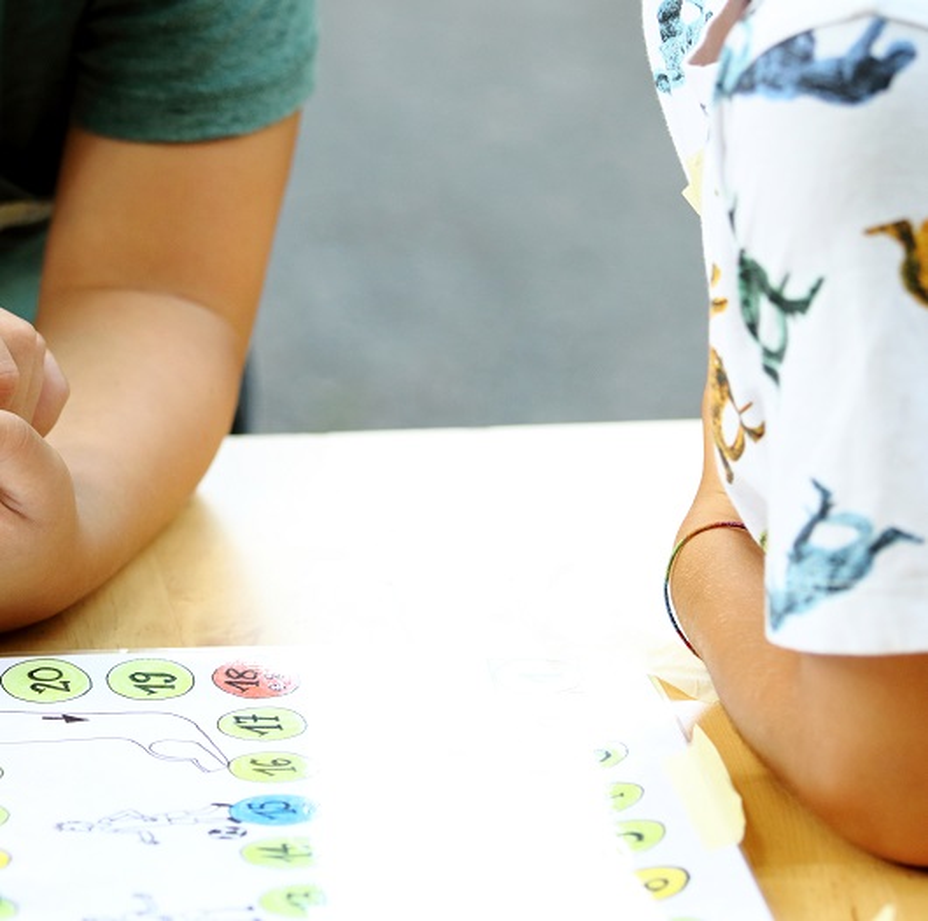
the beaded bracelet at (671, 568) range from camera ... 0.941 meters
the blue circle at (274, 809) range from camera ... 0.797 meters
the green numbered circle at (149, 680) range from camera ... 0.870 meters
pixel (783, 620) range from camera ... 0.757 meters
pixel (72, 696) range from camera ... 0.855 meters
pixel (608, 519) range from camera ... 1.067 meters
